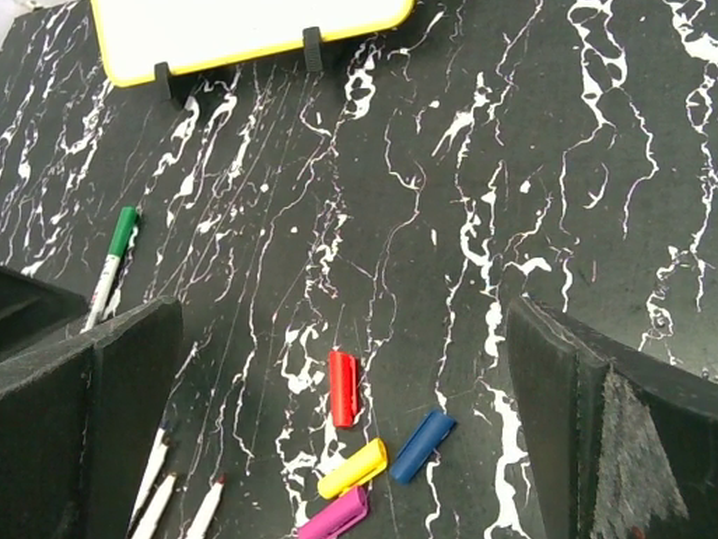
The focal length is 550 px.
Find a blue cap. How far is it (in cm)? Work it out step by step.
Location: (435, 427)
Edge pixels: (395, 479), (445, 415)
Span in the image = √((445 − 395)² + (479 − 415)²) = 81 px
Real span ≈ 4.1 cm
Distance from the camera = focal length × real span / span in the image = 550 × 4.1 / 81 = 27.8 cm
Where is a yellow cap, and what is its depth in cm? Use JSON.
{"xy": [370, 459], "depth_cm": 28.3}
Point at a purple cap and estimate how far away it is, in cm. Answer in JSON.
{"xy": [342, 513], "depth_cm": 27.9}
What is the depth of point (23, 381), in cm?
8.4
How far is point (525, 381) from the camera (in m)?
0.13
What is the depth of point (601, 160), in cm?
29.9
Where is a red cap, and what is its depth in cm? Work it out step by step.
Location: (342, 364)
Edge pixels: (343, 353), (345, 427)
Span in the image = √((345 − 343)² + (427 − 353)²) = 74 px
Real span ≈ 4.0 cm
Distance from the camera = focal length × real span / span in the image = 550 × 4.0 / 74 = 29.7 cm
